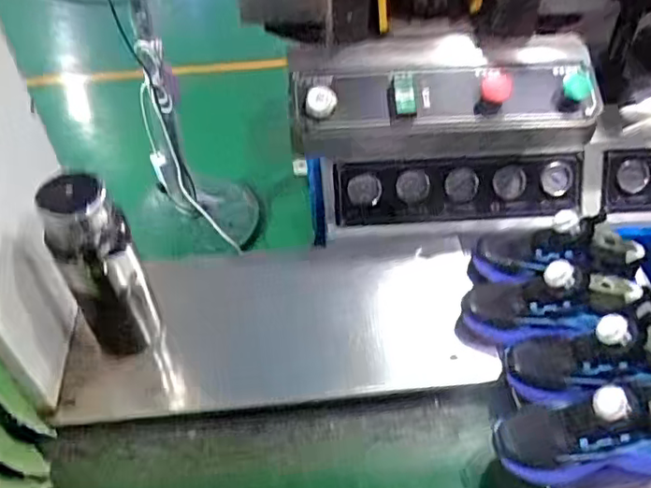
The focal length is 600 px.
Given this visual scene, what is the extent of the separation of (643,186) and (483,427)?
536 millimetres

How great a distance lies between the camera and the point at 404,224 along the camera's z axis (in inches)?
38.71

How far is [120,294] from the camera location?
26.54 inches

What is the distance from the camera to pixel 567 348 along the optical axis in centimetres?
66.9

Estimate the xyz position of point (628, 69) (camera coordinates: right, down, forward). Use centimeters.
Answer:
(52.6, -30.3, 103.4)

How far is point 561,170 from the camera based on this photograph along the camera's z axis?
37.79 inches

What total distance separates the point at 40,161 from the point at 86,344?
0.811 feet

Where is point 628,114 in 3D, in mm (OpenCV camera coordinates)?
(369, -158, 725)

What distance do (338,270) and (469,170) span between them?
0.274m

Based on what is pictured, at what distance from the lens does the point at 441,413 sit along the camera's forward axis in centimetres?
70.8

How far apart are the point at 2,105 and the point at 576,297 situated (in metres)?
0.665

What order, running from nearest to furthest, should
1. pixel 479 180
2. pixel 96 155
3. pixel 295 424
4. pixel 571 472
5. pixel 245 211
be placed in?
1. pixel 571 472
2. pixel 295 424
3. pixel 479 180
4. pixel 245 211
5. pixel 96 155

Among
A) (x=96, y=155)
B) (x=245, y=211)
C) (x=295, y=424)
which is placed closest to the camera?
(x=295, y=424)

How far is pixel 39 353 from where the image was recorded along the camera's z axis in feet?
2.245

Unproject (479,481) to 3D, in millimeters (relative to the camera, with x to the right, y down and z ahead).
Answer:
(171, 265, 664)

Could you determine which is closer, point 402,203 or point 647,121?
point 647,121

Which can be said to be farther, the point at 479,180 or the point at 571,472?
the point at 479,180

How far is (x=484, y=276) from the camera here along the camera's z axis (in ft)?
2.587

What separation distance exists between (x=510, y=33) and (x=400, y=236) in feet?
1.140

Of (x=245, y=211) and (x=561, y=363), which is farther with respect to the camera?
(x=245, y=211)

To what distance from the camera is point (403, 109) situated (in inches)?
30.42

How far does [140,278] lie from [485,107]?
47.8 cm

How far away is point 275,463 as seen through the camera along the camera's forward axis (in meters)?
0.682
